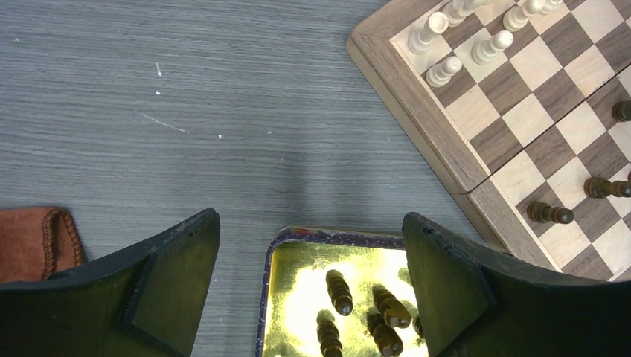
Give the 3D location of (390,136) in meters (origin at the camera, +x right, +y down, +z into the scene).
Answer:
(0.058, -0.034, 0.249)

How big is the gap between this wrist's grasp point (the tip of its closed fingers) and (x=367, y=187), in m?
0.108

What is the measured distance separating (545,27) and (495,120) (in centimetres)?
8.0

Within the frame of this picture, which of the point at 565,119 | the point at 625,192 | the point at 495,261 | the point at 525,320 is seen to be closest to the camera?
the point at 525,320

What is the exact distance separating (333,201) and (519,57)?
17.2 cm

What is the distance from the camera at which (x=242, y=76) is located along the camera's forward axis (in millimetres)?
240

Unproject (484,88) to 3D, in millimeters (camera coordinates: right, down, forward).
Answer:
(122, -67, 229)

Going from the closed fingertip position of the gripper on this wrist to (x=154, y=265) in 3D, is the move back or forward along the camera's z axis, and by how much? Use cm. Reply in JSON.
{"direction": "back", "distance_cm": 6.0}

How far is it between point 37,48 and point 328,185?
0.762 ft

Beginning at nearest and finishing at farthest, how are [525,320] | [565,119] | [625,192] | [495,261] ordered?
1. [525,320]
2. [495,261]
3. [625,192]
4. [565,119]

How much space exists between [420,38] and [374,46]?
1.19 inches

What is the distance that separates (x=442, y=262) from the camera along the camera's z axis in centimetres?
10.0

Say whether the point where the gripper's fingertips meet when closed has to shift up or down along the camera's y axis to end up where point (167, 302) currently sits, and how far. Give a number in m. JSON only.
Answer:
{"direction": "down", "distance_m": 0.019}

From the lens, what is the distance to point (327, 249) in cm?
23.9

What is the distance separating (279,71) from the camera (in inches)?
9.55

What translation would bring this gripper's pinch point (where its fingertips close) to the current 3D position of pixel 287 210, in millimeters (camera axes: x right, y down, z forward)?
(-18, 5, 93)

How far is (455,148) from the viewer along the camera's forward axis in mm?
227

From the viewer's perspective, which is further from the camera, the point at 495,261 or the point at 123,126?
the point at 123,126

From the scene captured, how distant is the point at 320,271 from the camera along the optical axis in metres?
0.239

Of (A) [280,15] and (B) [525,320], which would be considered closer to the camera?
(B) [525,320]

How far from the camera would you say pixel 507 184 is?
0.230 m

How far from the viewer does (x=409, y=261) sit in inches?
5.34

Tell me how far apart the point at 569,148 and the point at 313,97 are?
0.193m

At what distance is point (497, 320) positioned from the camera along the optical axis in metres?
0.070

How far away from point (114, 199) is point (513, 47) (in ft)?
1.020

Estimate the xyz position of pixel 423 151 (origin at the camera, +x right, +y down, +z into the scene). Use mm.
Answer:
(82, -22, 243)
